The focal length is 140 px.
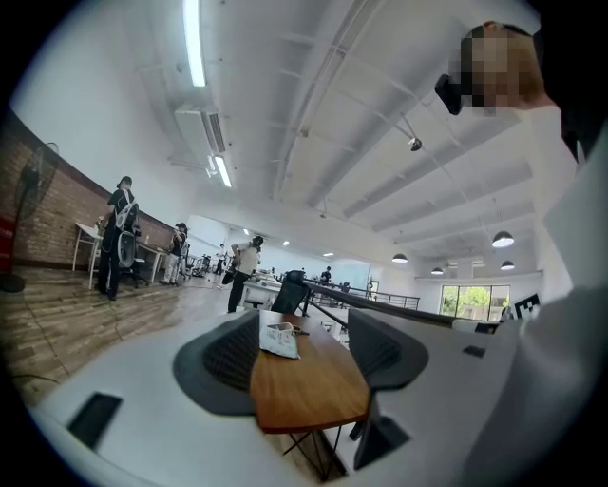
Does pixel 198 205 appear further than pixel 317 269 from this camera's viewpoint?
No

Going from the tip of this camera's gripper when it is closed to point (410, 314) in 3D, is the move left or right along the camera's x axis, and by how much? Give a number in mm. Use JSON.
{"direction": "right", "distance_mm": 490}

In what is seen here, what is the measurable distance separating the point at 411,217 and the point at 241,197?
5.601 meters

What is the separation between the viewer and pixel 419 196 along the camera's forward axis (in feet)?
10.406

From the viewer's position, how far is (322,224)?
5.037 metres

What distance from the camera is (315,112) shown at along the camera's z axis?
1.826 metres

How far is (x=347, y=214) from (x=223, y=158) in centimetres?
425.5

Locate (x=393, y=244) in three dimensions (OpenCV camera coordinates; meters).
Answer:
(3.879, 0.159, 5.655)

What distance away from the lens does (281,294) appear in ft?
5.740

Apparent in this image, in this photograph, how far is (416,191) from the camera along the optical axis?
306.2cm

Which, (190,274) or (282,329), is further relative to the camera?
(190,274)

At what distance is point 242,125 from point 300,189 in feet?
7.949

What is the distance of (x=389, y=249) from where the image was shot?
5.559 m

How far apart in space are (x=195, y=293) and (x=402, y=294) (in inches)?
289.80

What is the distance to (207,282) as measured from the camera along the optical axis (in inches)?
172.43

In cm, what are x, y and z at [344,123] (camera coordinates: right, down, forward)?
(67.9, -204.1, 200.4)

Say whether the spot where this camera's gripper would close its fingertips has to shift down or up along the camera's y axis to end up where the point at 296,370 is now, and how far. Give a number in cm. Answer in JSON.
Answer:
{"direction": "down", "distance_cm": 42.1}

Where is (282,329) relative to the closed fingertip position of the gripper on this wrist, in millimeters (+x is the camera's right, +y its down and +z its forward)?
(-127, 418, 575)

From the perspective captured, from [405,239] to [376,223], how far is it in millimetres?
1323

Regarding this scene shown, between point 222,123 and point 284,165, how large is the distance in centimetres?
155.2

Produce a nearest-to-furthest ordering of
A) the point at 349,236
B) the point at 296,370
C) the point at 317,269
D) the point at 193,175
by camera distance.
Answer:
the point at 296,370, the point at 193,175, the point at 349,236, the point at 317,269

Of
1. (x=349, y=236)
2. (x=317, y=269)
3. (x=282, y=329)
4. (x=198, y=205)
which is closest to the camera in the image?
(x=282, y=329)

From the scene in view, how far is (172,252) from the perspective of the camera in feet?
8.924

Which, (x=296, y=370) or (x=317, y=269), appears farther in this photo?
(x=317, y=269)

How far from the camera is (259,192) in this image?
4.582m

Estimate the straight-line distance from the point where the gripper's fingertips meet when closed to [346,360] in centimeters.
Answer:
68.0

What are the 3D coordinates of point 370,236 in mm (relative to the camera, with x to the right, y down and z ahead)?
(2637, -197, 5404)
